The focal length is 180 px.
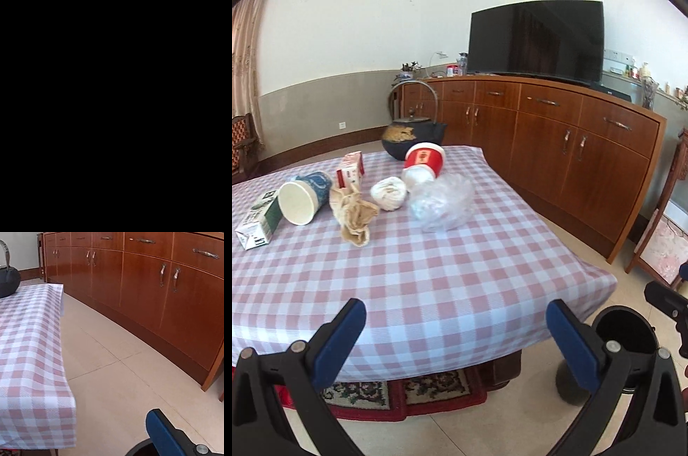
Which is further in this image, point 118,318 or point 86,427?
point 118,318

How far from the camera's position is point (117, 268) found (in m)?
1.183

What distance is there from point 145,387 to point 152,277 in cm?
60.5

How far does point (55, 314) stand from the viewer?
42.1 centimetres

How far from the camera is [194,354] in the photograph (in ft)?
2.960

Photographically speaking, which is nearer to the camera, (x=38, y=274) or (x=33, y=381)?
(x=33, y=381)

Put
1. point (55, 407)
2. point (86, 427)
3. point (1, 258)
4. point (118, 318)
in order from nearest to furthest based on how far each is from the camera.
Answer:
point (55, 407), point (86, 427), point (118, 318), point (1, 258)

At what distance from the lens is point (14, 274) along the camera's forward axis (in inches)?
17.26

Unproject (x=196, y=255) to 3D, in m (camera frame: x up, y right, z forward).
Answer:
(0.420, 0.428, 0.721)

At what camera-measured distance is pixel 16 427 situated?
7.12 inches

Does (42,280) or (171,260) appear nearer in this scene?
(171,260)

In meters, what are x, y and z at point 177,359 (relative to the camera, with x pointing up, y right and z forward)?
(-0.082, 0.390, 1.007)

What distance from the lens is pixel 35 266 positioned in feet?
8.423

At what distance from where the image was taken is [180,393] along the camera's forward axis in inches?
33.25

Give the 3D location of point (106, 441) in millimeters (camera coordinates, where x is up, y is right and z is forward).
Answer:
(-352, -5, 587)

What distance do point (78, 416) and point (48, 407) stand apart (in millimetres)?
533

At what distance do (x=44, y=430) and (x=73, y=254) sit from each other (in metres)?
1.722

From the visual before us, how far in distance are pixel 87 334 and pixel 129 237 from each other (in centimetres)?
71.7

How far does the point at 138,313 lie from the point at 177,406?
637 millimetres

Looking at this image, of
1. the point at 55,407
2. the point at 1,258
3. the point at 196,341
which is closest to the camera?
the point at 55,407

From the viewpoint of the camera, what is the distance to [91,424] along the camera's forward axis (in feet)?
2.111

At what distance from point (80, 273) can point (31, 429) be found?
5.241ft

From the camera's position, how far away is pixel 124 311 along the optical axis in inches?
50.33
